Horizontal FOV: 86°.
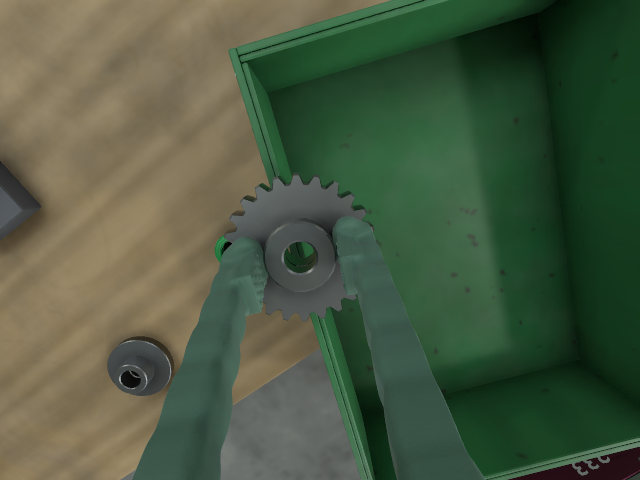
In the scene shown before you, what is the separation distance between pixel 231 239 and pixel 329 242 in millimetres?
51

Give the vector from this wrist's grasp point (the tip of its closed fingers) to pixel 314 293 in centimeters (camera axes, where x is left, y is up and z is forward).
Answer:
(-0.7, -2.3, 1.1)

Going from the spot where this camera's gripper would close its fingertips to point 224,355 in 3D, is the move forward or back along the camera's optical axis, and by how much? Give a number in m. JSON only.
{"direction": "back", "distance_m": 0.074}

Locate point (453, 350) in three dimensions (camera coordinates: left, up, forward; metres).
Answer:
(-0.136, -0.113, 0.352)

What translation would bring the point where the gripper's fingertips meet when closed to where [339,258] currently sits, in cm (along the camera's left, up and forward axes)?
(-1.8, -0.1, -3.4)

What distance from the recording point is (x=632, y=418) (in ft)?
0.92

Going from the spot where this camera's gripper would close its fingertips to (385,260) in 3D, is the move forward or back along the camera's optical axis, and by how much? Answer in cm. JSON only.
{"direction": "forward", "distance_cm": 15.5}

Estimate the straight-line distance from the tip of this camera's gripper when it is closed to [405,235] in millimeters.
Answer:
176

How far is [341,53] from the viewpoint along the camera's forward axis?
23.8 cm

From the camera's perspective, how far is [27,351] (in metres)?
0.44

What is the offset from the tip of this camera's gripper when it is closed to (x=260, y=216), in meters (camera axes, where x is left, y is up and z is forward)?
(0.020, 0.018, 0.001)

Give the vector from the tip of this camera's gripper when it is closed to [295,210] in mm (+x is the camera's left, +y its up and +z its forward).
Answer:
(2, 21, 1)

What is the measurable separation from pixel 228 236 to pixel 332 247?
54mm

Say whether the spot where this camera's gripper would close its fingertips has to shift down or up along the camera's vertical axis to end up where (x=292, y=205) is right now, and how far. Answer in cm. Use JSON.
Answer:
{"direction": "up", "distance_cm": 2.3}

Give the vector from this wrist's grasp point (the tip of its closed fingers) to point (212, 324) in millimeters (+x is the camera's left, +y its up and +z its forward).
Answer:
(24, -21, -63)

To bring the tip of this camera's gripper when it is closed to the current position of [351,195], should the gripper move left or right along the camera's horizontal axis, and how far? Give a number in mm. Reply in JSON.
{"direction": "right", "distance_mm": 26}

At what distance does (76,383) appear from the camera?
0.45 meters

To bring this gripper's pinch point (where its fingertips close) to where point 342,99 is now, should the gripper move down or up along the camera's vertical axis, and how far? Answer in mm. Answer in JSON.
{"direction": "up", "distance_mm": 126}

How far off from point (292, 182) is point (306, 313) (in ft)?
0.23

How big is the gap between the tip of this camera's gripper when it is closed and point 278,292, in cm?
2.7
